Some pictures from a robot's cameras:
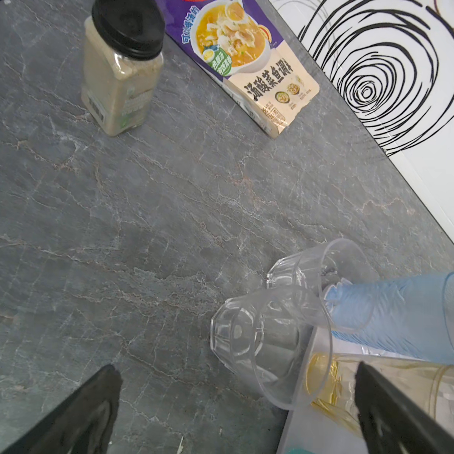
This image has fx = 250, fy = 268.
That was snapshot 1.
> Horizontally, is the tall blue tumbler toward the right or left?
Right.
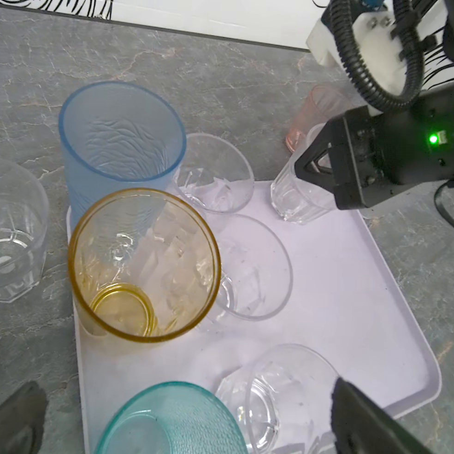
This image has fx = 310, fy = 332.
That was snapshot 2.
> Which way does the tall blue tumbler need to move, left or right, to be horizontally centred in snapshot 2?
Right.
